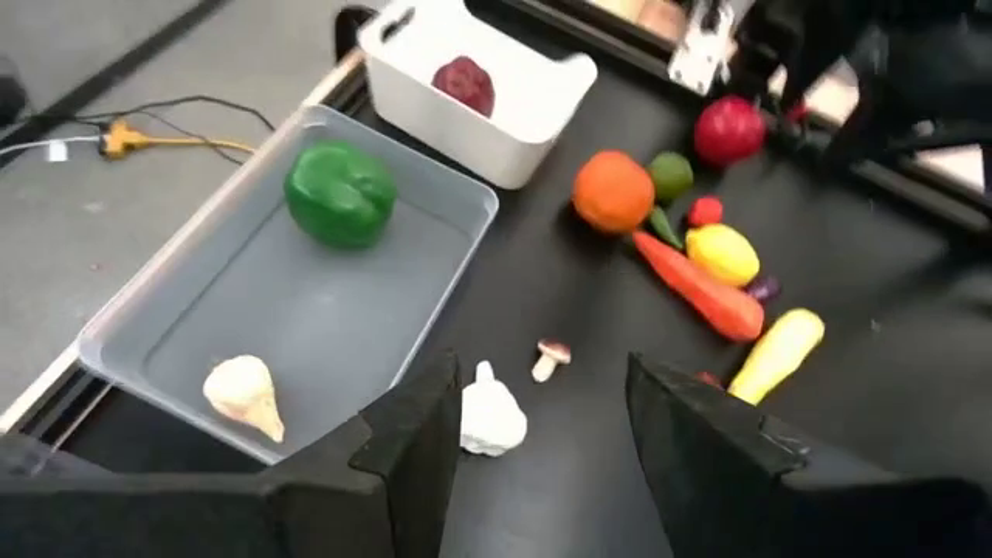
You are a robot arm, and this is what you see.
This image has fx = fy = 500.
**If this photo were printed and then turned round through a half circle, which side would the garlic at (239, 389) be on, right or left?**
Right

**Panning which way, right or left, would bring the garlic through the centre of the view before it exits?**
Left

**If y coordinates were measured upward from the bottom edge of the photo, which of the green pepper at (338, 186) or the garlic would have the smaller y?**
The garlic

